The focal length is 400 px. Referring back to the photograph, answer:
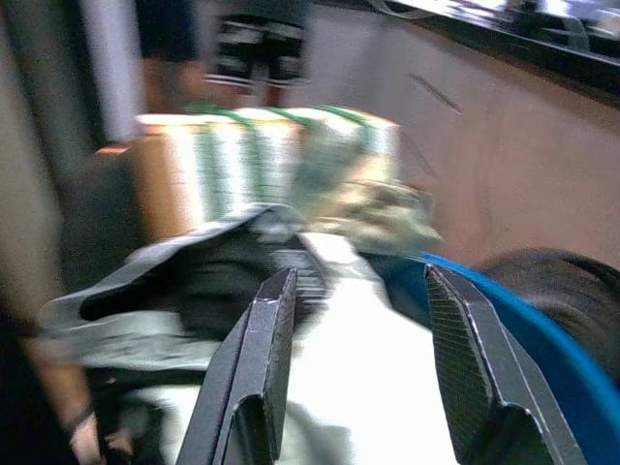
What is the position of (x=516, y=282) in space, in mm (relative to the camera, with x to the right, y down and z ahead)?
(286, 73, 551)

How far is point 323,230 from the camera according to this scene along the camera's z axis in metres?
0.28

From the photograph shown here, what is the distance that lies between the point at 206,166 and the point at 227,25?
0.84 metres

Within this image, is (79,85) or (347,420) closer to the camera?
(347,420)

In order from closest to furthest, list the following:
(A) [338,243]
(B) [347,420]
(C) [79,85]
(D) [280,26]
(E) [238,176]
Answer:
(B) [347,420], (A) [338,243], (E) [238,176], (C) [79,85], (D) [280,26]

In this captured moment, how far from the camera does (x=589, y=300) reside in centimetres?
55.8

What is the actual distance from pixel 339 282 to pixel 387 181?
0.10 meters

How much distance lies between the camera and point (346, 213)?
29.0cm

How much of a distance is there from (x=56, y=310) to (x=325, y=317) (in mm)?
142

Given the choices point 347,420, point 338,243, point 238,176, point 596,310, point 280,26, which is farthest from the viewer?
point 280,26

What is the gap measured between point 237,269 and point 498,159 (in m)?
0.85

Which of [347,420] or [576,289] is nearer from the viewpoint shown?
[347,420]

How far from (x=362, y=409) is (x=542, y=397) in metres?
0.14

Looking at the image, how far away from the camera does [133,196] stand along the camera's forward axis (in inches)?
15.02

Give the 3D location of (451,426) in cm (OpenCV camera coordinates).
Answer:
(3.0, 4.2, 8.4)

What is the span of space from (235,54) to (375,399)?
3.345ft

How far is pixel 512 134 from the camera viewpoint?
869mm

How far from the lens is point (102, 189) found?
0.37m

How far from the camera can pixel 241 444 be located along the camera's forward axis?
0.07m

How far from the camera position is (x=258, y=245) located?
22.7 cm

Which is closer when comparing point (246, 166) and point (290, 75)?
point (246, 166)

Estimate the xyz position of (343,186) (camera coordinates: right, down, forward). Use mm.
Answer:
(23, -35, 308)

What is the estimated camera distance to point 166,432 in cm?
19.9
